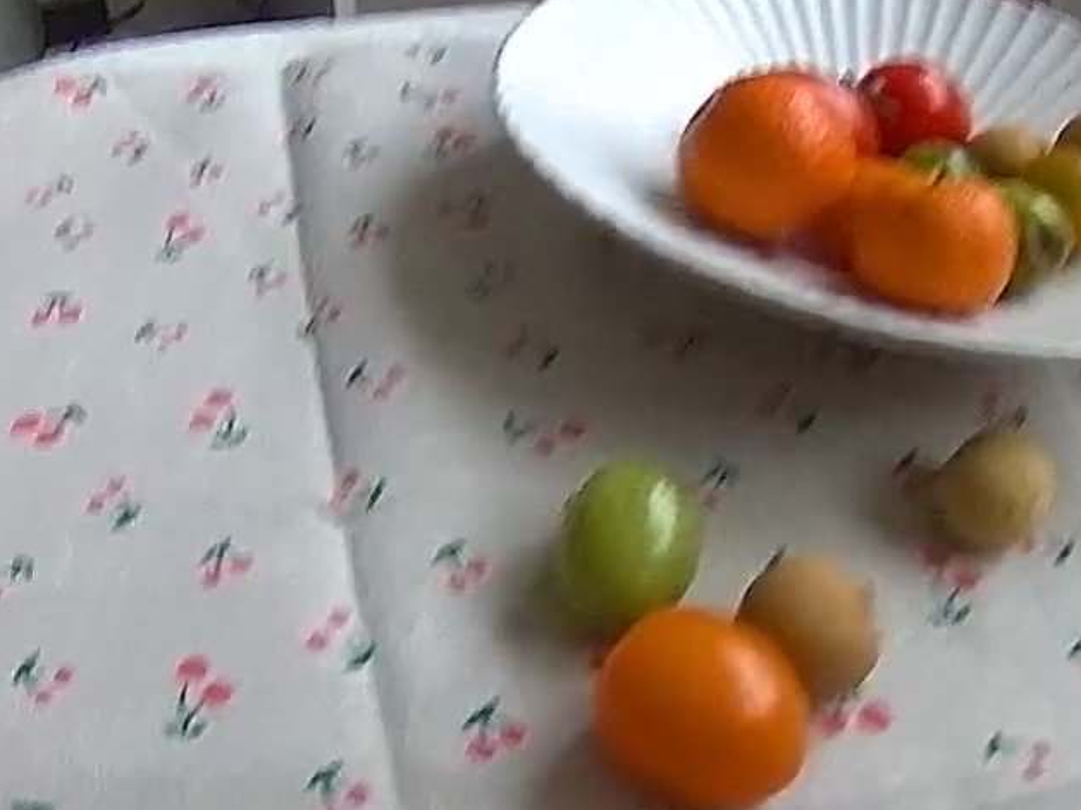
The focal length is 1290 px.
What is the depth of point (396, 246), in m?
0.326
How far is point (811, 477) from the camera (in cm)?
27.8
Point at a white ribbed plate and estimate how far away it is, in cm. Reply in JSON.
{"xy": [606, 71], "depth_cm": 33.5}
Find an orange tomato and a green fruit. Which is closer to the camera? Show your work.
Orange tomato: pixel (703, 716), depth ≈ 20.7 cm
Green fruit: pixel (625, 544), depth ≈ 23.5 cm
Depths: 20.7 < 23.5
Closer: orange tomato
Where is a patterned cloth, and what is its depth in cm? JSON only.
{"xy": [109, 451], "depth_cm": 27.5}
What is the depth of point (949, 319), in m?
0.276
